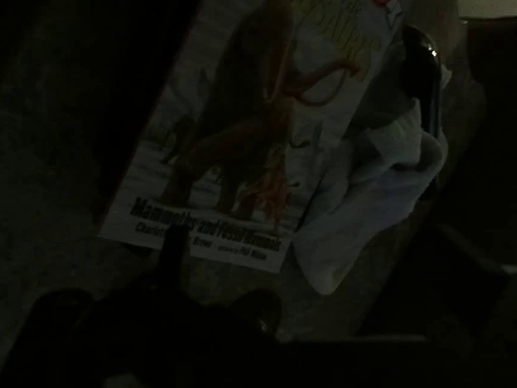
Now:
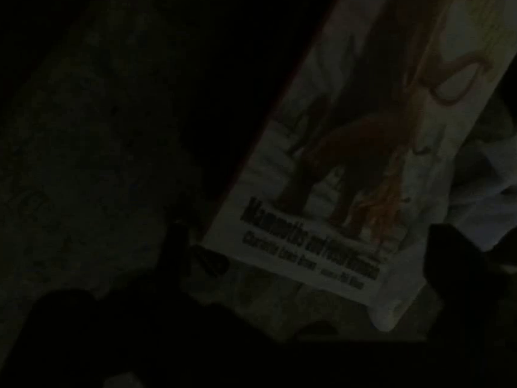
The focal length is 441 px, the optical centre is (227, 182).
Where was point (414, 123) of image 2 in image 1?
[286, 124]
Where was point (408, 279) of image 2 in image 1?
[338, 248]
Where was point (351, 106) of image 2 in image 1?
[215, 120]
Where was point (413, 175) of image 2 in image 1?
[296, 164]
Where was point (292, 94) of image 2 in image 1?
[157, 119]
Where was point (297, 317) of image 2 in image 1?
[234, 287]
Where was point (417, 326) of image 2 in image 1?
[367, 288]
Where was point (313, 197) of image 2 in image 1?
[195, 192]
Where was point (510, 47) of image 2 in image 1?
[375, 51]
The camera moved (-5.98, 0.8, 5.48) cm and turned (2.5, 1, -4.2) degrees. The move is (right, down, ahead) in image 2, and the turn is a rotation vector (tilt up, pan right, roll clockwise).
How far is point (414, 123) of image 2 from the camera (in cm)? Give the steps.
Match in image 1: (286, 124)
Lens distortion: small
With the camera's turn undone = (286, 124) rotated by (-2.5, -1, 4.2) degrees = (281, 148)
Parallax in x = 281 - 414 = -133 px
Pixels from centre = 281 - 227 = 54 px
Depth = (focal length * move right - pixels from centre * move ahead) / parallax = (441 * (-5.98) - 54 * 5.48) / (-133) = (-2637.18 - 295.92) / (-133) = -2933.1 / (-133) = 22.1 cm
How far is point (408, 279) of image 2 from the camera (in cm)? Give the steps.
Match in image 1: (338, 248)
Lens distortion: small
With the camera's turn undone = (338, 248) rotated by (-2.5, -1, 4.2) degrees = (325, 275)
Parallax in x = 325 - 408 = -83 px
Pixels from centre = 325 - 227 = 98 px
Depth = (focal length * move right - pixels from centre * move ahead) / parallax = (441 * (-5.98) - 98 * 5.48) / (-83) = (-2637.18 - 537.04) / (-83) = -3174.22 / (-83) = 38.2 cm
